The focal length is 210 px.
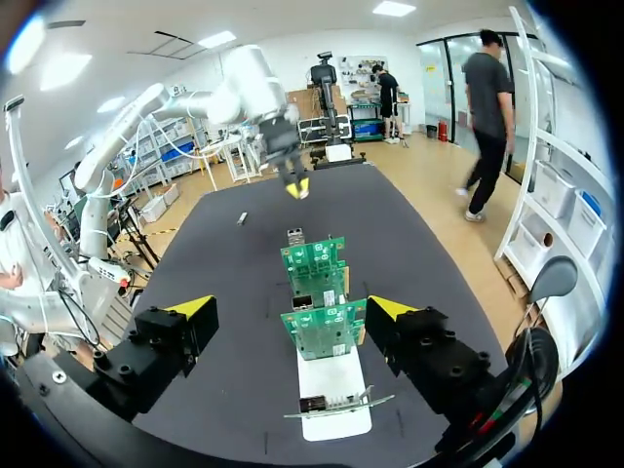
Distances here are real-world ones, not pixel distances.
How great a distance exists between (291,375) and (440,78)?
15.818 feet

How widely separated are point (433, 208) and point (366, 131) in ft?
7.900

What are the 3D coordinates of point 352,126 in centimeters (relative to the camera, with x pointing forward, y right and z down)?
(332.1, 95.9, -184.0)

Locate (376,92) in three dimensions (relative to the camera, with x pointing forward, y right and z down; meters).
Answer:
(3.173, 1.510, -2.651)

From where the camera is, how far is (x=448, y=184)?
183.1cm

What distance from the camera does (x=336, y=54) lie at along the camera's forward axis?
2738 millimetres

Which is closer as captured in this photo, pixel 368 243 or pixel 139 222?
pixel 368 243

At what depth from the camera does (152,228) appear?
2.363 metres

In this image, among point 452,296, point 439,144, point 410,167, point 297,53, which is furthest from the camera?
point 439,144

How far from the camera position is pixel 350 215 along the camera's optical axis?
478 millimetres

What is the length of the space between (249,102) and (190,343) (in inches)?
17.08

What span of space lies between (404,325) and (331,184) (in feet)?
1.921

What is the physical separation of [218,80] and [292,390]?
4.362 metres

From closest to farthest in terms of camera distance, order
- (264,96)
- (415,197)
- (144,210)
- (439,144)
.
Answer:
(264,96)
(415,197)
(144,210)
(439,144)

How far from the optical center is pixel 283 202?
593 mm

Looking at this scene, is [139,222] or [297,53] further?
[297,53]

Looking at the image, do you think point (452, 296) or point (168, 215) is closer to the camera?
point (452, 296)

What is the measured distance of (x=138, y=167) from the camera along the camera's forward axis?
9.208ft

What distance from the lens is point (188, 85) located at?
2.936 m

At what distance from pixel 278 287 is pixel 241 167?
275.8 centimetres

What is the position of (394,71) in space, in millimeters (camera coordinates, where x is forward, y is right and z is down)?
(2901, 1899, -3128)

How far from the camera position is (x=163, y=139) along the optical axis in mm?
3336

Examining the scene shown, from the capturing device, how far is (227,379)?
21.7 cm
